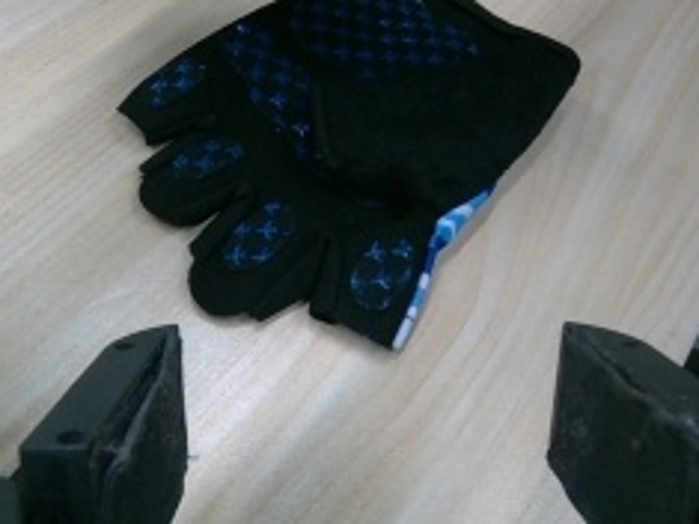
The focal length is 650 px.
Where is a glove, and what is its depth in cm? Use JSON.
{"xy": [349, 111], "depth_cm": 16.5}
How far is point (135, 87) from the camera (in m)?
0.165
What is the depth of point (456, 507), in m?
0.134
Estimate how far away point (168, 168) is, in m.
0.157
